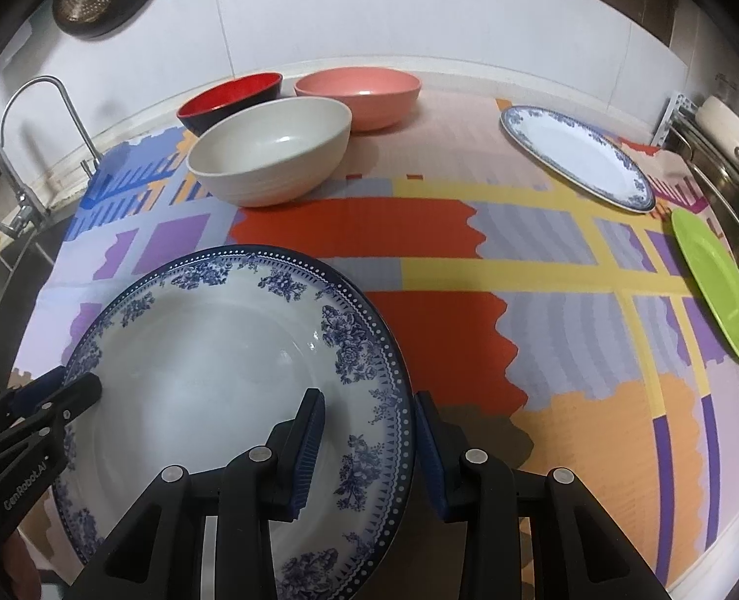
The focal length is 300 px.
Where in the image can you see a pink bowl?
(357, 94)

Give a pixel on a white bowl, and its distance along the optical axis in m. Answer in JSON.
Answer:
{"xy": [269, 151], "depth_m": 0.235}

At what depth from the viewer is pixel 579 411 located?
0.412ft

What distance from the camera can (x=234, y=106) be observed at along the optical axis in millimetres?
214

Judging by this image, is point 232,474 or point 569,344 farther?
point 569,344

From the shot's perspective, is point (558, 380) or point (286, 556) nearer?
point (286, 556)

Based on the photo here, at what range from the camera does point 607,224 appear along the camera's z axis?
0.676 ft

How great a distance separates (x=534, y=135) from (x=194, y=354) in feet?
1.29

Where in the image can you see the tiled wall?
(412, 24)

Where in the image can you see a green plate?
[716, 284]

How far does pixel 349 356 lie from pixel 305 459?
0.05 meters

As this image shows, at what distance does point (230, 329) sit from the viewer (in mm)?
146

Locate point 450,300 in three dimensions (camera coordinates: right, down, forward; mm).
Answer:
(45, 0, 165)

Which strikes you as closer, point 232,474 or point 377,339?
point 232,474

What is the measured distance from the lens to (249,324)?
0.15m

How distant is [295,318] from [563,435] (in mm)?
149

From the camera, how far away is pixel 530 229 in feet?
0.65

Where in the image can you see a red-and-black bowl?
[230,100]

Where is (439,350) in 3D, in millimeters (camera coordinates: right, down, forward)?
(36, 25, 149)

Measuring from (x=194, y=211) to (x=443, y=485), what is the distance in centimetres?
26.2

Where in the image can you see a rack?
(668, 119)

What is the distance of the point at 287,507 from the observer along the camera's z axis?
0.197 feet

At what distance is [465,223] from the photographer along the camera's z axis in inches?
7.81
